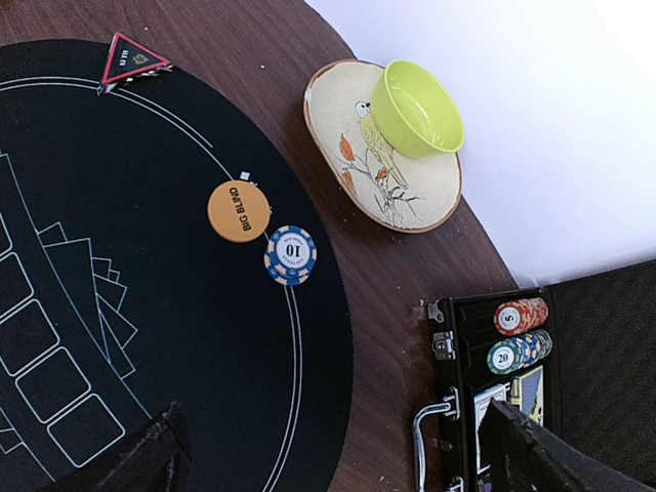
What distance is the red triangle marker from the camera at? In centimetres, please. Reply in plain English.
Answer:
The range from the camera to the red triangle marker is 22.4 centimeters.
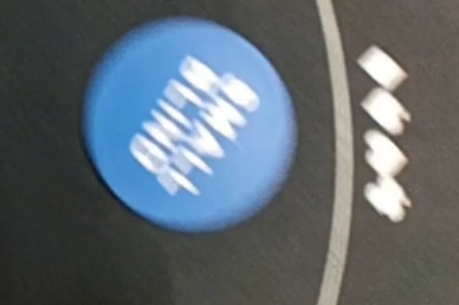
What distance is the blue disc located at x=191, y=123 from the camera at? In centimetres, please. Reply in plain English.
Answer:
The range from the camera to the blue disc located at x=191, y=123 is 12.7 centimeters.
